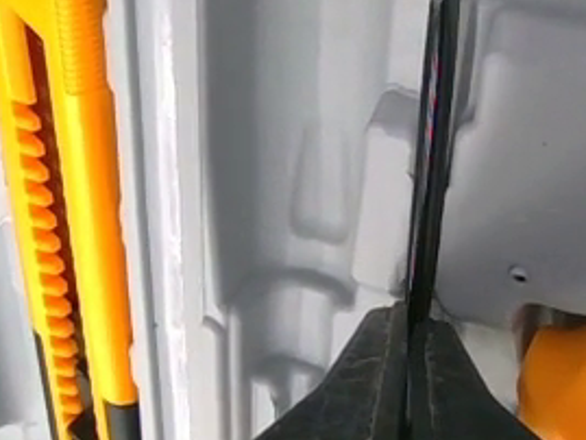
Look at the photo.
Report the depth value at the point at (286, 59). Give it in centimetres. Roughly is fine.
around 15 cm

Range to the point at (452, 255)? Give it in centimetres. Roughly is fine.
around 14 cm

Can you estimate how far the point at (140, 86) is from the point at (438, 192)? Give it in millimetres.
around 51 mm

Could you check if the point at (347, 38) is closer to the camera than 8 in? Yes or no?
yes

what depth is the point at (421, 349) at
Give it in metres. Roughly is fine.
around 0.13 m

